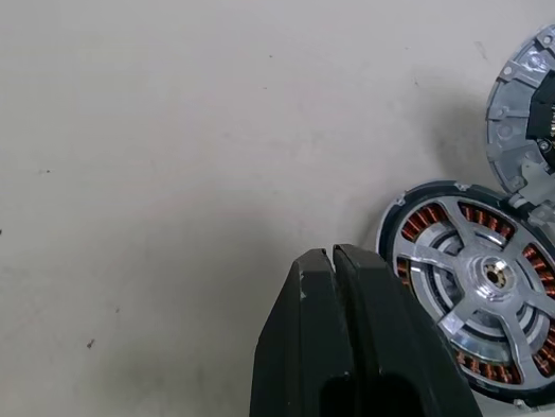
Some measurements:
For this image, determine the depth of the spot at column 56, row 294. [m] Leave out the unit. 0.139
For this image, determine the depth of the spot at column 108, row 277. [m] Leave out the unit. 0.145
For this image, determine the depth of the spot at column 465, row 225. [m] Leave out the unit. 0.172
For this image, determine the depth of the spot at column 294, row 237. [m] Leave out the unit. 0.173
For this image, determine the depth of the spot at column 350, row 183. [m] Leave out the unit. 0.198
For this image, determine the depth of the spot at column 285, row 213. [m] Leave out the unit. 0.178
